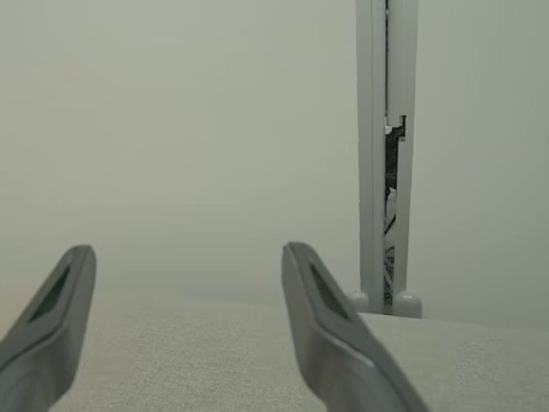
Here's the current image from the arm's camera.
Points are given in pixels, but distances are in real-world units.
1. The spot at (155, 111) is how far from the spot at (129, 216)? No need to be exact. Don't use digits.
Nineteen centimetres.
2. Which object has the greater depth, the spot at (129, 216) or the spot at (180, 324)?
The spot at (129, 216).
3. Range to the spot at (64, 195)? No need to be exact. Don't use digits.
Seventy-eight centimetres.
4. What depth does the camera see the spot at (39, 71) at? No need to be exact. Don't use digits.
Seventy-one centimetres.
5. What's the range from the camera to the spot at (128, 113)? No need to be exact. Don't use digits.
Seventy-one centimetres.
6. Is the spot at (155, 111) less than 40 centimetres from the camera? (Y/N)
N.
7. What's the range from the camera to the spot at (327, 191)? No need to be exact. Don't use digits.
Sixty-nine centimetres.
